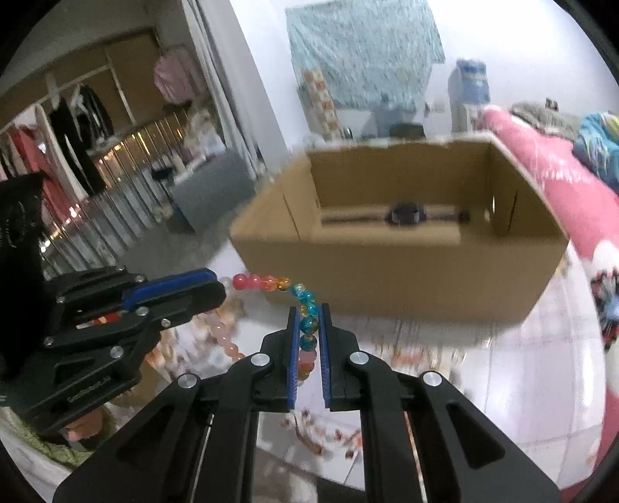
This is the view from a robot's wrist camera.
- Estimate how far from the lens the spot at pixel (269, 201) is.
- 28.0 cm
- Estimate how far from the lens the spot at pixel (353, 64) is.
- 153.1 cm
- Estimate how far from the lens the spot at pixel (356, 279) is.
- 19.8 cm
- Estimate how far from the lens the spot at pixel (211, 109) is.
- 166.2 cm
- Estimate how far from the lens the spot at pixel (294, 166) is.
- 32.9 cm
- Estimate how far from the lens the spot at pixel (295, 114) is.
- 186.3 cm
